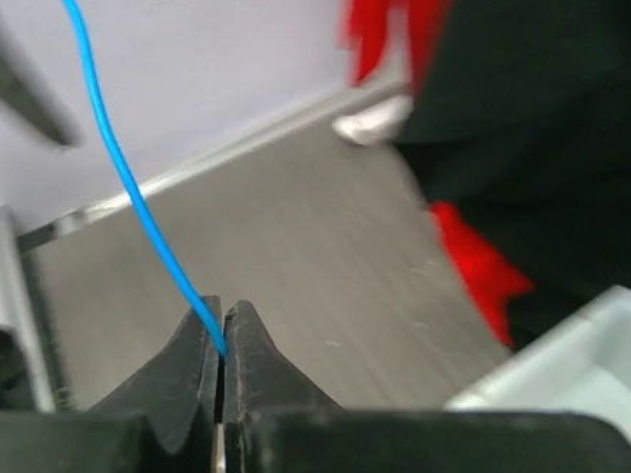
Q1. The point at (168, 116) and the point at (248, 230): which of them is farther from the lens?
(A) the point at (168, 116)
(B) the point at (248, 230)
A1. (A)

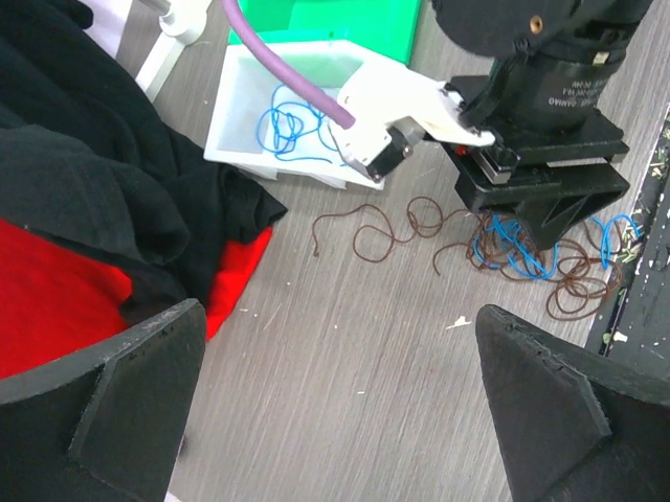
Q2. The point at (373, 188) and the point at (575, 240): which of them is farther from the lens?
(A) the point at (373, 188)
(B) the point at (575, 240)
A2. (A)

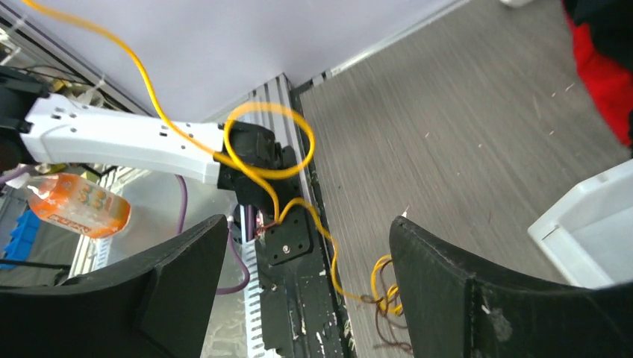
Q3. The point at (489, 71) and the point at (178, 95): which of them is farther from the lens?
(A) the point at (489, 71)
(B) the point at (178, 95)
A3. (B)

